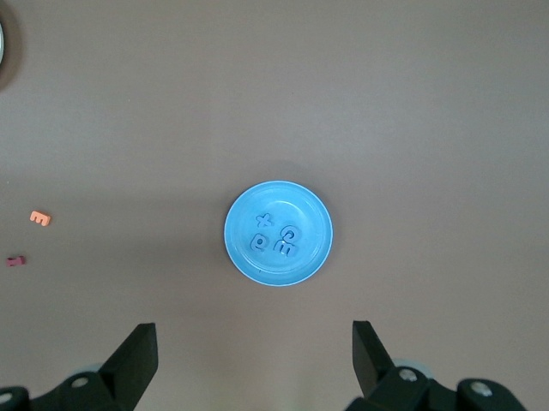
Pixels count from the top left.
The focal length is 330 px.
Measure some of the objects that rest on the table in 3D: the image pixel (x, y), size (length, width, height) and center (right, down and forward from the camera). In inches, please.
- blue plate: [278, 233], [7.6, 7.5, 0.7], [0.3, 2.1, 24.4] in

